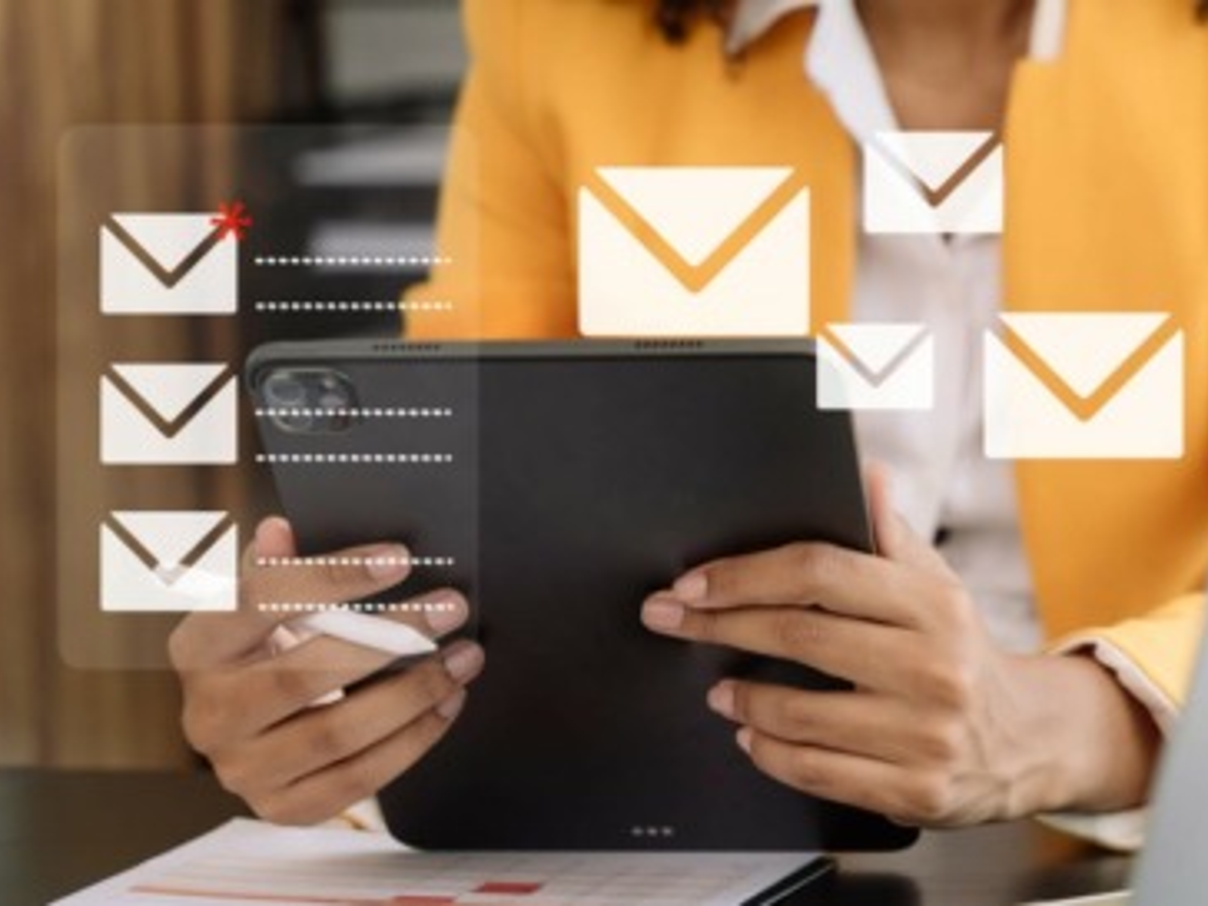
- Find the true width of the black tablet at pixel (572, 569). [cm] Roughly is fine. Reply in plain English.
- Somewhere near 18 cm.
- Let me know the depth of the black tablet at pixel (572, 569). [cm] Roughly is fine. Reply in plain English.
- The black tablet at pixel (572, 569) sits about 120 cm away.
